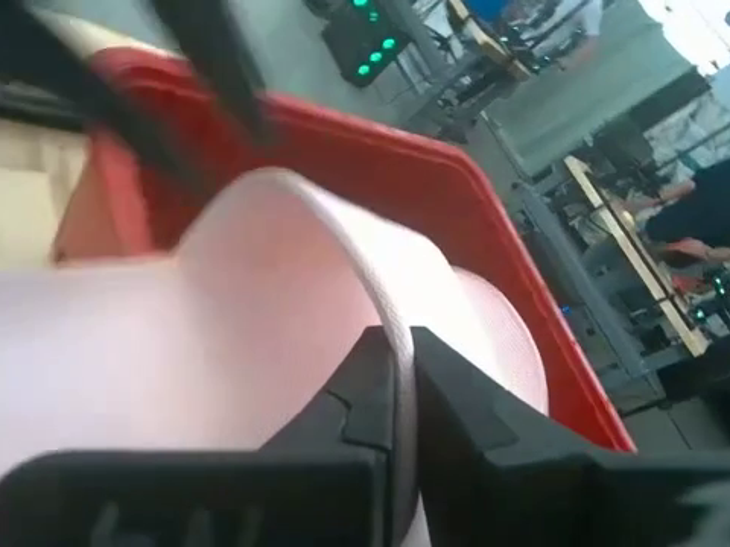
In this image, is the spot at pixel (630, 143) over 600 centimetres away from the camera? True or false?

False.

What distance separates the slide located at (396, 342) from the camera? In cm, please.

9.1 centimetres.

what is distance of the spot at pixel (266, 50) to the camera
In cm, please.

287.6 centimetres.

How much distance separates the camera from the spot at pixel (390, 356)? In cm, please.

8.7 centimetres.

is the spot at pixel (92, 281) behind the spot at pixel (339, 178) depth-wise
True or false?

False.

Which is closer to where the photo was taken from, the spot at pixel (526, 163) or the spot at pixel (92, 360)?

The spot at pixel (92, 360).

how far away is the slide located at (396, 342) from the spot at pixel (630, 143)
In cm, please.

397.5 centimetres.

